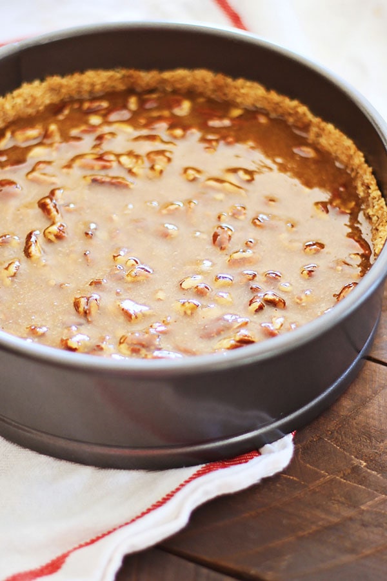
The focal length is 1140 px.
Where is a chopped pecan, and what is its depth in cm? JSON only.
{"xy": [108, 181], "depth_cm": 57.0}
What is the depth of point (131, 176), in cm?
57.7
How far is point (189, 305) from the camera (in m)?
0.506
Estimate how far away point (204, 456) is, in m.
0.488
